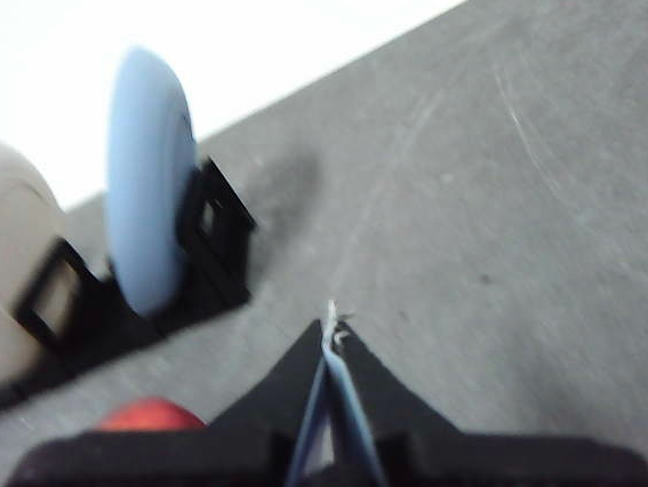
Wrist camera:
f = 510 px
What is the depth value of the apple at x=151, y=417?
Approx. 25.2 cm
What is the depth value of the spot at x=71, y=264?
Approx. 49.5 cm
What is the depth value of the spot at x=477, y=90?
Approx. 49.2 cm
